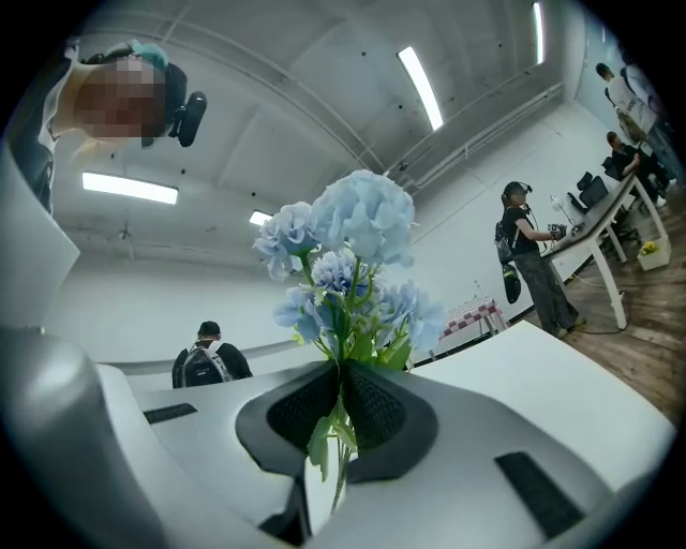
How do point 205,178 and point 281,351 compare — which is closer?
point 205,178

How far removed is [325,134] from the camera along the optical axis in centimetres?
187.0

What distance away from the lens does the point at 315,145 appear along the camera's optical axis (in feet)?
6.483

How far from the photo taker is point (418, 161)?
243.0 centimetres

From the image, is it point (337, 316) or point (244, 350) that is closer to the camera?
point (337, 316)

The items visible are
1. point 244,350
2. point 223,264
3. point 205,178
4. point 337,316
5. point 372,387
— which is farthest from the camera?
point 223,264

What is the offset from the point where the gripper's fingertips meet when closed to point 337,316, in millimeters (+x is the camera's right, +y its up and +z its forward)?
(3, 26, 2)

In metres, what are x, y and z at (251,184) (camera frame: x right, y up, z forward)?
(-1.388, 1.396, 2.043)

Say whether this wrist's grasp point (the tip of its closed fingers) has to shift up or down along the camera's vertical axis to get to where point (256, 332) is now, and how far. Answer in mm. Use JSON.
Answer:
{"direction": "down", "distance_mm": 916}

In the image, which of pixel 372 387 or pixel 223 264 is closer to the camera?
pixel 372 387

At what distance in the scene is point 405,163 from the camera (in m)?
2.075

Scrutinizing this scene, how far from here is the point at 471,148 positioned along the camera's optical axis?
1.967 metres

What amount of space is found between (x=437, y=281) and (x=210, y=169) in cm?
401.0

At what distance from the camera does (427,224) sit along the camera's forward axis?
9.402ft

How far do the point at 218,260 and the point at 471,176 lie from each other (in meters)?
5.019

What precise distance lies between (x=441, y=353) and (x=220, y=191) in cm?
445.5

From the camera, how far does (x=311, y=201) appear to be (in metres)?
2.791

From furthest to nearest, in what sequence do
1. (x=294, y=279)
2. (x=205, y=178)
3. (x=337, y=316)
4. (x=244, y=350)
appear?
1. (x=294, y=279)
2. (x=244, y=350)
3. (x=205, y=178)
4. (x=337, y=316)

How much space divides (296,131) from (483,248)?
11.238 feet

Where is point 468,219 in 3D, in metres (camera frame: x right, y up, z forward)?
(2.251, 1.048, 2.382)

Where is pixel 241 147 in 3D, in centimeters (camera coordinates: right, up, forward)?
(-129.2, 165.2, 151.3)

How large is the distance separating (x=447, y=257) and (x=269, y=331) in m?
3.526

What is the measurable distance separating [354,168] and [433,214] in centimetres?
172.6

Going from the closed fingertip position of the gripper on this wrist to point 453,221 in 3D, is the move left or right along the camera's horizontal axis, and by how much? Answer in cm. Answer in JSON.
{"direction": "right", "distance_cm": 204.1}

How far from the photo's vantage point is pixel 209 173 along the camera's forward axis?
158.1cm

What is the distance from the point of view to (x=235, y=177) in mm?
1828

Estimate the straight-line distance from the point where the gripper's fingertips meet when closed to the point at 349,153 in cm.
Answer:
299.7
